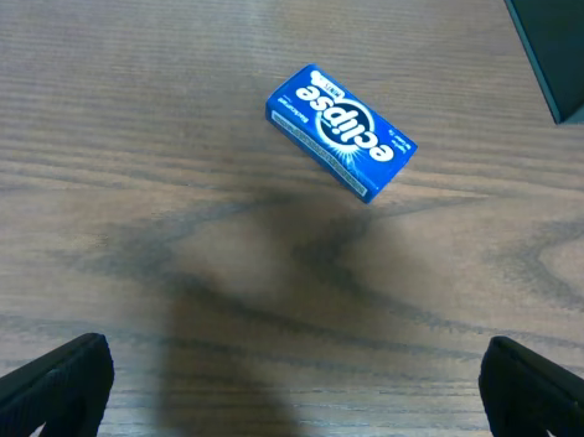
In the wrist camera image, what side-to-side and up-down translation aligns the tool tip with the blue Eclipse gum box @ column 335, row 128? Tell me briefly.
Answer:
It needs 2.2 centimetres right and 2.1 centimetres up.
How far ahead along the tool axis is the blue Eclipse gum box @ column 335, row 128 from the TCP? Tell me briefly.
Answer:
13.7 centimetres ahead.
